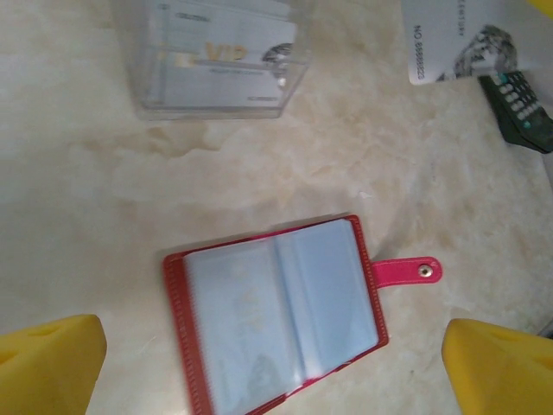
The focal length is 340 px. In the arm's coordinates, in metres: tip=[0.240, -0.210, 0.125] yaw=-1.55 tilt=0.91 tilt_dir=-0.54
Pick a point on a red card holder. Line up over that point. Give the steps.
Red card holder: pixel (423, 270)
Going straight down, the gripper lands at: (156, 319)
Offset right in the image ~ 0.189 m
Offset up in the image ~ 0.033 m
Image right, in the arm's axes = (cos(yaw), sin(yaw)) = (cos(-1.55), sin(-1.55)) = (0.021, -1.000)
Image up, in the arm's axes = (-sin(yaw), cos(yaw)) = (1.000, 0.021)
Move = offset right * image right + offset up * image up = 0.189 * (0.021, -1.000) + 0.033 * (1.000, 0.021) = (0.037, -0.188) m
Target = tip + move = (0.240, -0.210) + (0.037, -0.188) = (0.277, -0.398) m
Distance to move = sqrt(0.037**2 + (-0.188)**2) = 0.192 m
Lined up before the move (within 0.02 m)? 0.192 >= 0.02, so no
